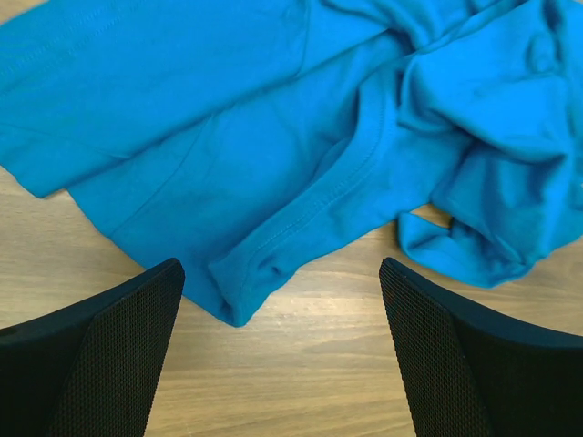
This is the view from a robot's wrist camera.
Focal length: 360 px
Which is farther away in this picture, the point at (x=57, y=160) or the point at (x=311, y=271)?
Answer:
the point at (x=311, y=271)
What's the spatial distance between the point at (x=479, y=22) and the point at (x=516, y=364)? Give it in m.
Answer:
approx. 0.268 m
Calculate the distance from the point at (x=311, y=271) to the point at (x=129, y=108). Give it in m.
Answer:
approx. 0.142 m
Compute the norm of the vector from the point at (x=57, y=160) to the point at (x=43, y=120). Give it in m.
Answer:
approx. 0.020 m
Could you estimate how far the point at (x=129, y=108) is from the camera? Give it in m.
Answer:
approx. 0.178 m
Which one is closer up, the point at (x=479, y=22) or the point at (x=516, y=364)?
Answer:
the point at (x=516, y=364)
The point at (x=23, y=348) — depth? Give it in m.
Answer:
approx. 0.063 m
Could you estimate how far the point at (x=43, y=120) is from the camera? Give it in m.
Answer:
approx. 0.169 m
